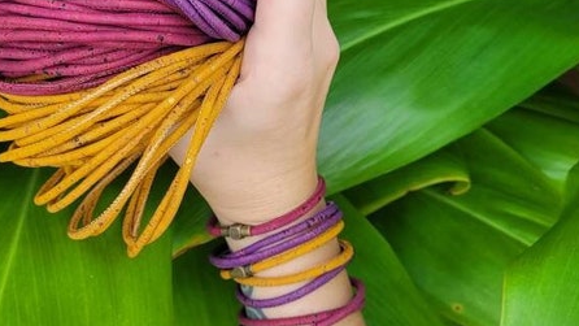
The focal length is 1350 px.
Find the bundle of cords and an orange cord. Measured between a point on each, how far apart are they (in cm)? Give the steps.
Bundle of cords: at (113, 11), depth ≈ 54.8 cm
Orange cord: at (121, 135), depth ≈ 54.2 cm
Difference across the image ≈ 5.1 cm
Depth difference = 54.8 - 54.2 = 0.6 cm
Total distance = √(difference across the image² + depth difference²) = √(5.1² + 0.6²) = 5.1 cm
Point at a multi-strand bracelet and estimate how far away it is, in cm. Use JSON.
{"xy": [281, 252], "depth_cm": 60.0}
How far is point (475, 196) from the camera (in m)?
0.760
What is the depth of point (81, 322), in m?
0.599
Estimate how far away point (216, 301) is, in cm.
69.6
